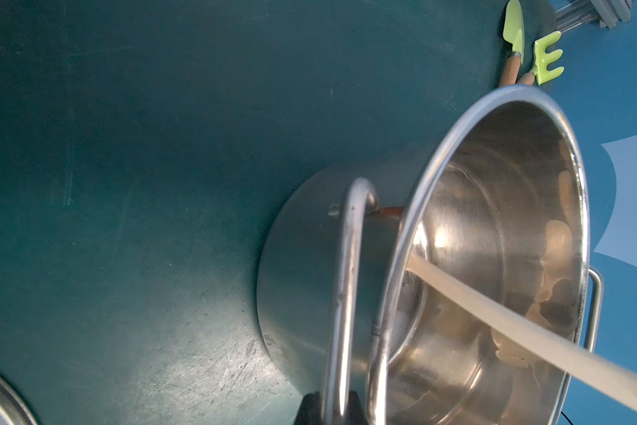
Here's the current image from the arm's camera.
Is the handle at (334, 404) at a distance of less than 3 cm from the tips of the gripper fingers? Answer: Yes
